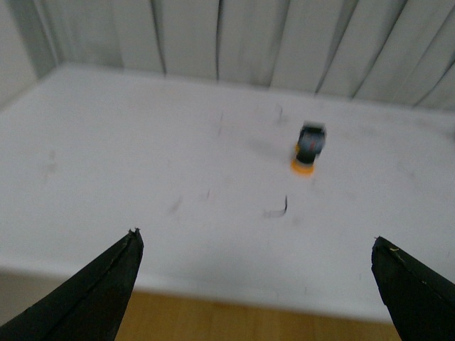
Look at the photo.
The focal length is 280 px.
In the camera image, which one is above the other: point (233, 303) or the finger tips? the finger tips
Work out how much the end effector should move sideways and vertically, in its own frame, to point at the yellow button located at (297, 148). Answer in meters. 0.097m right / 0.113m down
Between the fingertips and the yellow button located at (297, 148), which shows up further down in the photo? the fingertips
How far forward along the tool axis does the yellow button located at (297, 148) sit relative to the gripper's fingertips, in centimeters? approximately 31.6cm
